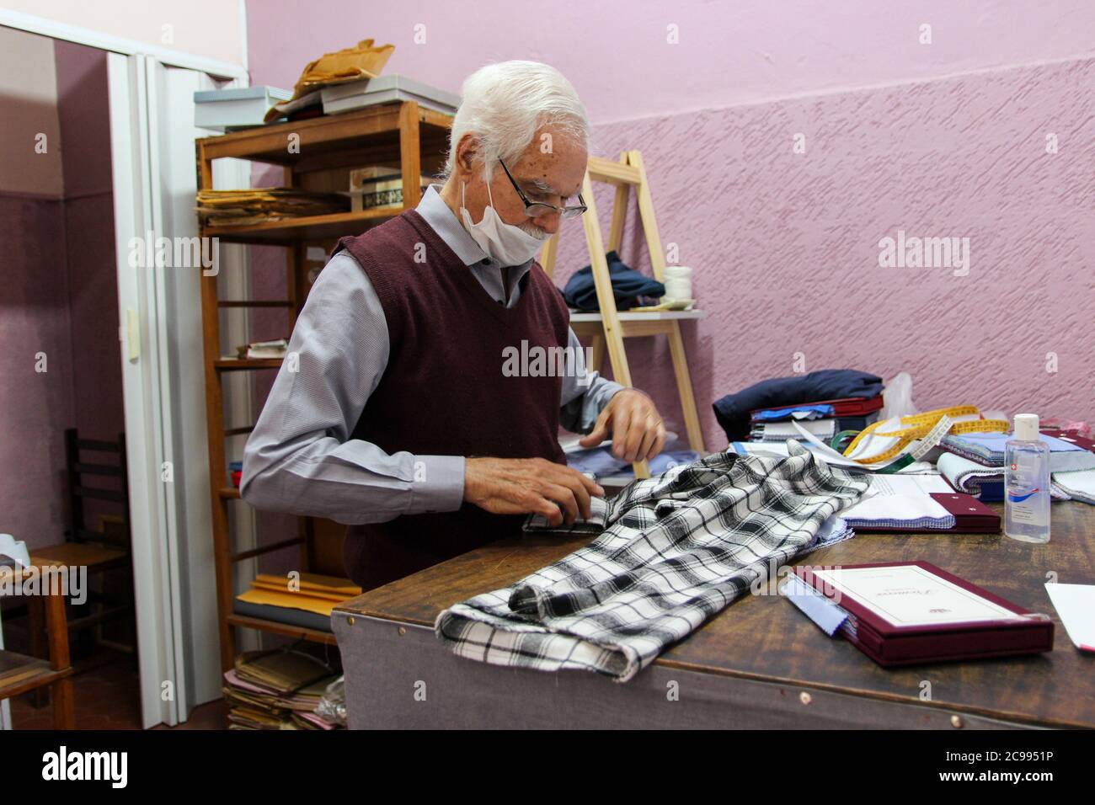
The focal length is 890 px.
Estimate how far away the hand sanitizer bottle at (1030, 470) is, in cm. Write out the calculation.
Endpoints: (1027, 413), (1027, 542)
Actual size ≈ 19.0 cm
Size in the image = 542 - 413 = 129 px
Distance from the camera = focal length · actual size / size in the image = 890 · 19.0 / 129 = 131.1 cm
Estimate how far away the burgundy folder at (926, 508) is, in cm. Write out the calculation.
Endpoints: (843, 516), (1000, 518)
Actual size ≈ 23.8 cm
Size in the image = √((1000 - 843)² + (518 - 516)²) = 157 px
Distance from the camera = focal length · actual size / size in the image = 890 · 23.8 / 157 = 134.9 cm
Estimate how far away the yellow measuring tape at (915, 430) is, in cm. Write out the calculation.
Endpoints: (844, 455), (1002, 413)
Actual size ≈ 35.0 cm
Size in the image = √((1002 - 844)² + (455 - 413)²) = 163 px
Distance from the camera = focal length · actual size / size in the image = 890 · 35.0 / 163 = 191.1 cm
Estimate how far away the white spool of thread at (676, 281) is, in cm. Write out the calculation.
Endpoints: (678, 265), (678, 301)
Actual size ≈ 10.0 cm
Size in the image = 301 - 265 = 36 px
Distance from the camera = focal length · actual size / size in the image = 890 · 10.0 / 36 = 247.2 cm
